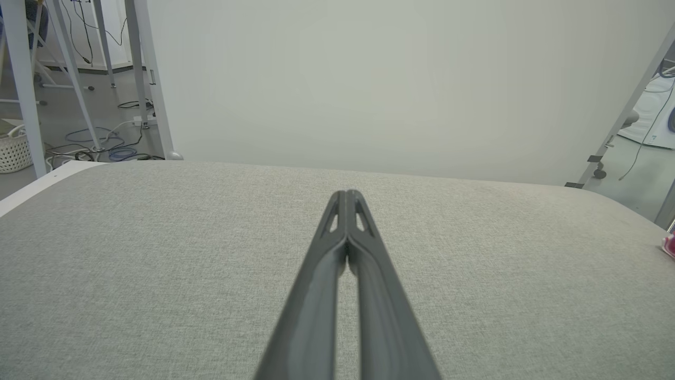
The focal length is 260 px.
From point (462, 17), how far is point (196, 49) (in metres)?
0.59

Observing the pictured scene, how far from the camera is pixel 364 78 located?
1.996 ft

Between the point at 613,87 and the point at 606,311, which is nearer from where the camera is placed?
the point at 606,311

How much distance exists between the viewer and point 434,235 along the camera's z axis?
32.6 centimetres

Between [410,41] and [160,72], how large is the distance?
1.929 ft

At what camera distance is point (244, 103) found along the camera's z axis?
25.18 inches

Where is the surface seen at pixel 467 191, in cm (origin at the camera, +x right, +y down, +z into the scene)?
(23.8, 1.8, 46.3)

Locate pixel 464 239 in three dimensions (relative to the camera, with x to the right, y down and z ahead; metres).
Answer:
(0.165, 0.075, 0.326)

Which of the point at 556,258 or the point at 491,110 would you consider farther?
the point at 491,110

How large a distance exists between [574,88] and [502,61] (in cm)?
21.3

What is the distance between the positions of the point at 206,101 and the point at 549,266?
2.421 ft

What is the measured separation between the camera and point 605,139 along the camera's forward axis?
68.1 centimetres

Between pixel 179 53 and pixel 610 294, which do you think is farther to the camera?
pixel 179 53

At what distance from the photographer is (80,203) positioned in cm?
31.8

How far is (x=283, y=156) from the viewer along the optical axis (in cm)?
71.3

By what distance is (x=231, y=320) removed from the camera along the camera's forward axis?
0.21 meters

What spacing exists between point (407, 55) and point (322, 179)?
0.37 m

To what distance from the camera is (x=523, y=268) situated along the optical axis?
0.964 ft

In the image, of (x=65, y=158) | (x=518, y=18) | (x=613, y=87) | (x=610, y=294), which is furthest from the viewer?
(x=65, y=158)

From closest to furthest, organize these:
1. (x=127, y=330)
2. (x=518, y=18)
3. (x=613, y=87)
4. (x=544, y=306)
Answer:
1. (x=127, y=330)
2. (x=544, y=306)
3. (x=518, y=18)
4. (x=613, y=87)

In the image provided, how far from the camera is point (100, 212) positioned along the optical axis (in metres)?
0.30

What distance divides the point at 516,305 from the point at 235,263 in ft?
0.93

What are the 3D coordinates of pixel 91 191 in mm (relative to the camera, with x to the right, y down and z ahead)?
(-338, 14, 342)
